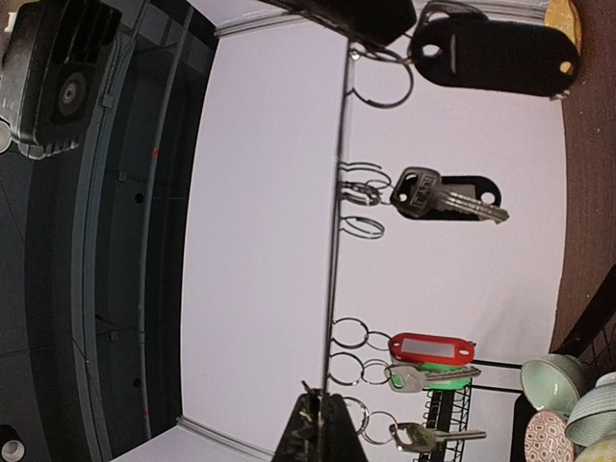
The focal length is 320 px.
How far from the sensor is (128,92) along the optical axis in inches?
90.77

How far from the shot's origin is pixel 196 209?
33.98 inches

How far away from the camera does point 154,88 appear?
2.550m

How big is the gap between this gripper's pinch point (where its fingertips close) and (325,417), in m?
0.019

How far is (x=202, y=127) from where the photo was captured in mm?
869

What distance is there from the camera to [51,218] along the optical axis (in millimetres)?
1873

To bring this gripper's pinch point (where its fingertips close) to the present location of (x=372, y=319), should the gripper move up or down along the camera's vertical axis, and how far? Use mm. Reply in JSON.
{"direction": "down", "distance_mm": 119}

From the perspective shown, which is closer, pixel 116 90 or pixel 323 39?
pixel 323 39

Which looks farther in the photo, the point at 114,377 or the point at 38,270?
the point at 114,377

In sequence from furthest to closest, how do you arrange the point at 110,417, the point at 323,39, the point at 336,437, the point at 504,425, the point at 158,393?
1. the point at 158,393
2. the point at 110,417
3. the point at 323,39
4. the point at 504,425
5. the point at 336,437

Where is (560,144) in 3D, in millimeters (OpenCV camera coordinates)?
(523, -205, 541)

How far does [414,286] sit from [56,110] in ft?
2.176

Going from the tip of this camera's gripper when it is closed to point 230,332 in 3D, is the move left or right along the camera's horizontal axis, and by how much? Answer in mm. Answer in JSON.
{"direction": "left", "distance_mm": 231}

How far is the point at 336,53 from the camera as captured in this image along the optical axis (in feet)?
2.401

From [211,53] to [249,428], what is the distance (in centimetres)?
305.5

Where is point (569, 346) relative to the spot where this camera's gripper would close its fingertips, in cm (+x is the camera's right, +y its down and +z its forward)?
(36.3, 10.1, 26.0)

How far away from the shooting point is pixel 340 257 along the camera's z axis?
715 mm

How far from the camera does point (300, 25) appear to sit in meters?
0.771

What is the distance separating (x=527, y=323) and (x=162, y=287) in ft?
9.748

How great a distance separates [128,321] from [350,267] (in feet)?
8.511

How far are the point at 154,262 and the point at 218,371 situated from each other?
225.1 centimetres

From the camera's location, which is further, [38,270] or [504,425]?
[38,270]

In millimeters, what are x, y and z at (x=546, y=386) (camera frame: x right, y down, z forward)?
(344, 220, 370)

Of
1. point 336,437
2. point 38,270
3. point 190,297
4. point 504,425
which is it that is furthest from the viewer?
point 38,270

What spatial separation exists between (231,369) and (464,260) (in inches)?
25.47

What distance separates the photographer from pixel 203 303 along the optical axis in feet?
2.778

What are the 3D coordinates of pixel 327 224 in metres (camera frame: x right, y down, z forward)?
(0.023, -0.035, 0.728)
